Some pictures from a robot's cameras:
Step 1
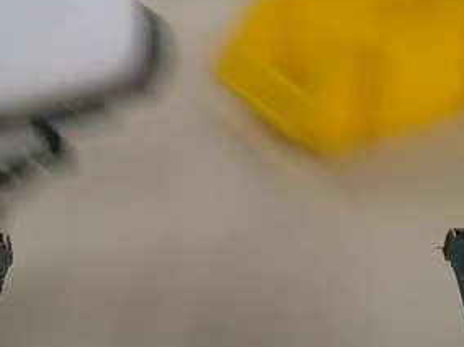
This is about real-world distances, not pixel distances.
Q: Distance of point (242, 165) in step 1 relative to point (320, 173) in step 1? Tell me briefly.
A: Roughly 5.1 cm in a straight line.
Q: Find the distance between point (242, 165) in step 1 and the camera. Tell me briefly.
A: Roughly 42.4 cm.
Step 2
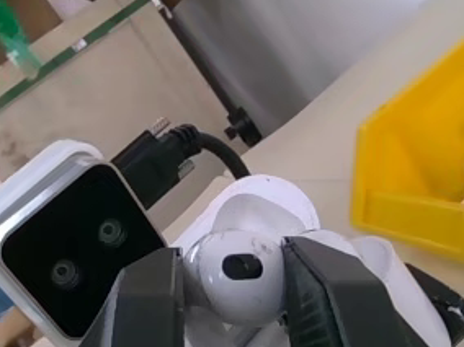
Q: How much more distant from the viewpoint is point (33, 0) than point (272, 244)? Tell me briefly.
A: Close to 94.8 cm.
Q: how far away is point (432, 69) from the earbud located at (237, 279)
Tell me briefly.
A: About 38.4 cm apart.
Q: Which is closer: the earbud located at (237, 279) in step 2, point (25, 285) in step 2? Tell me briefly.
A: The earbud located at (237, 279) in step 2 is closer.
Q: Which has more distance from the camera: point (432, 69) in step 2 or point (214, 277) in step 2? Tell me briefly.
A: Point (432, 69) in step 2 sits farther back.
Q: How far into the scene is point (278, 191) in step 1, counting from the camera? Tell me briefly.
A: Point (278, 191) in step 1 sits about 39.4 cm away.
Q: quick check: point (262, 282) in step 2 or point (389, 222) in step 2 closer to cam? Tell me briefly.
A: The closer one is point (262, 282) in step 2.
